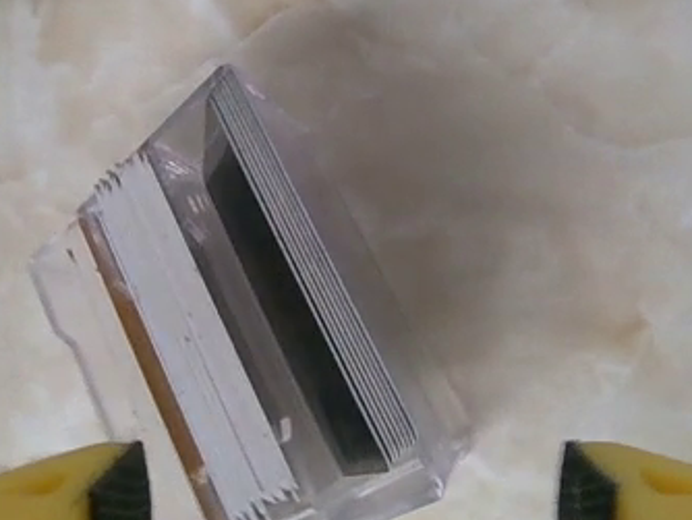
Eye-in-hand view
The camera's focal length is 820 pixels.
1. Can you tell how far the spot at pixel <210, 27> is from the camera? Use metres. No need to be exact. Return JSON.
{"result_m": 0.26}
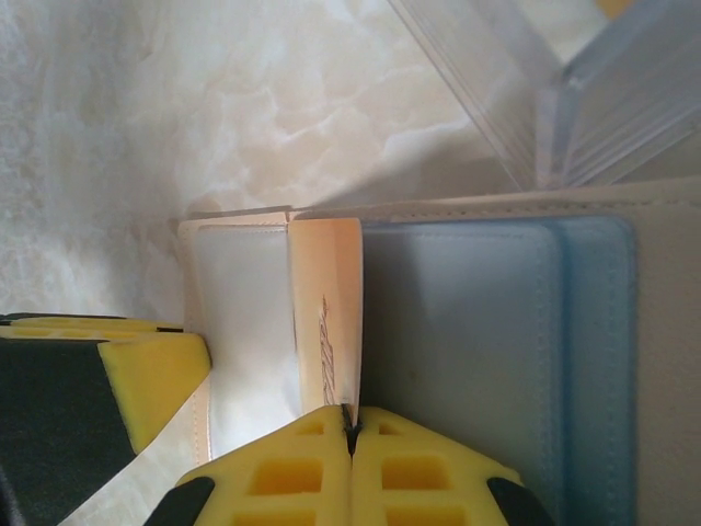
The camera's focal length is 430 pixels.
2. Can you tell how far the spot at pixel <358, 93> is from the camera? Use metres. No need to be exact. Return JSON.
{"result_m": 0.10}
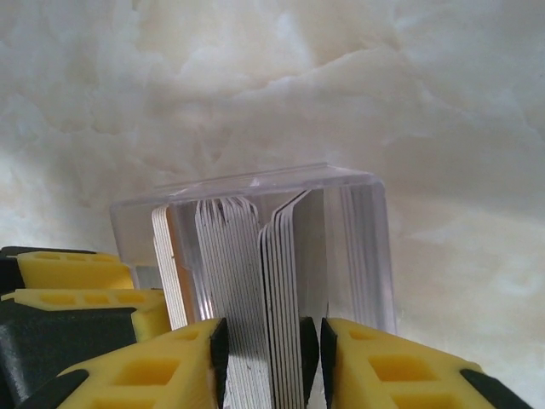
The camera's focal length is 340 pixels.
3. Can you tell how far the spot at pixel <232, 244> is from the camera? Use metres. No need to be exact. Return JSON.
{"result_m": 0.09}
